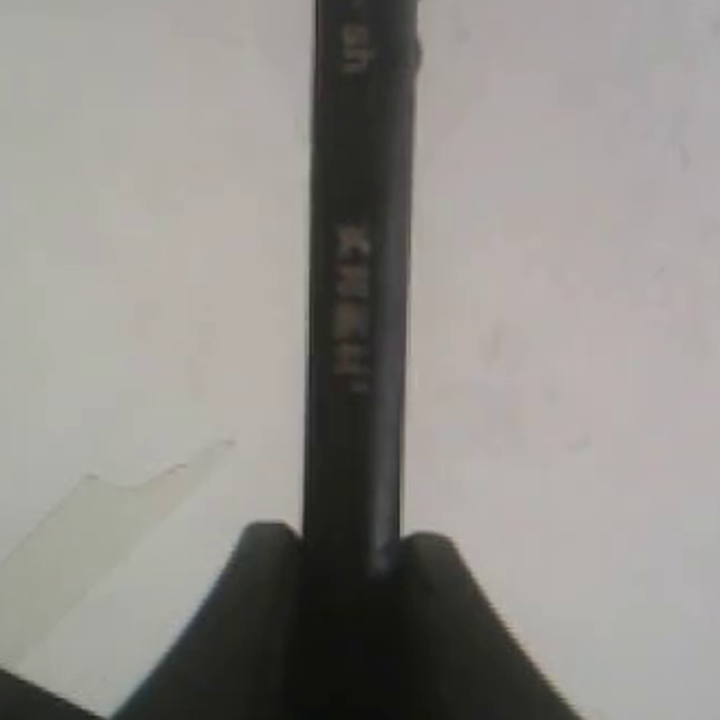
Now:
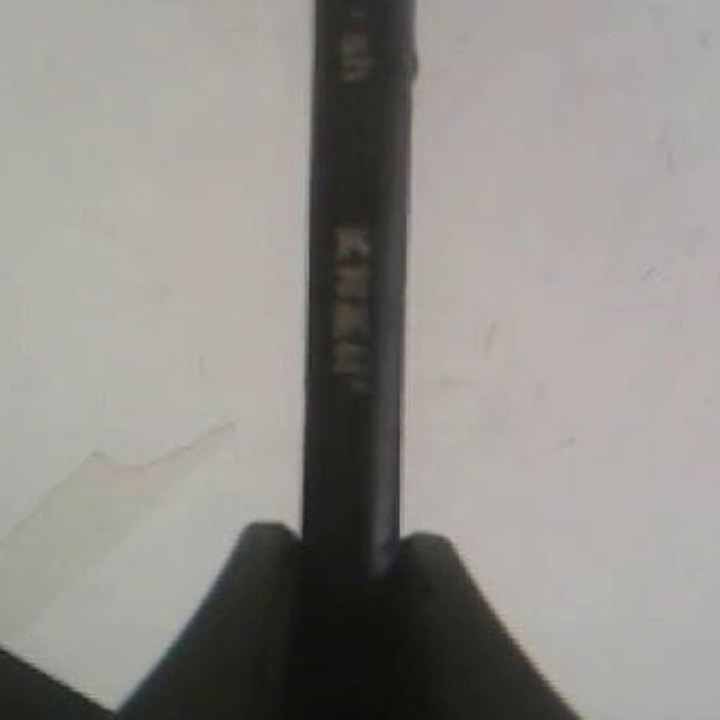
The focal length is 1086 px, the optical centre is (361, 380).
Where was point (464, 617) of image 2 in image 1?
on the gripper
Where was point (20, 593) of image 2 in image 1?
[21, 616]
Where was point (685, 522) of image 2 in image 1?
[707, 519]
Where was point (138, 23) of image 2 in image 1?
[106, 31]
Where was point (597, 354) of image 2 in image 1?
[609, 353]
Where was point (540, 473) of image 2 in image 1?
[552, 476]
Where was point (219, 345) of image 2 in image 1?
[211, 360]
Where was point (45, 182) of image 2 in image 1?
[19, 201]
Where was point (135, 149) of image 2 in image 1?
[111, 163]
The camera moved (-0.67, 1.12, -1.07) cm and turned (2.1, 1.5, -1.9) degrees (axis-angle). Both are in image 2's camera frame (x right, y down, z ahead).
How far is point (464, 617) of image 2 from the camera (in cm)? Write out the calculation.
Match in image 1: it moves with the camera, so can't triangulate
Depth ≈ 9.7 cm
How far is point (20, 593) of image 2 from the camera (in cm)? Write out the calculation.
Match in image 1: (21, 616)
Lens distortion: small
Corrected for the turn = (21, 616) rotated by (-2.1, -1.5, 1.9) degrees = (-22, 648)
Shift in y = 648 − 593 = 55 px
Pixels from centre = 648 − 380 = 268 px
Depth = (focal length × move down − pixels from centre × move ahead) / shift = (1086 × 1.12 − 268 × (-1.07)) / 55 = (1216.32 − (-286.76)) / 55 = 1503.08 / 55 = 27.3 cm
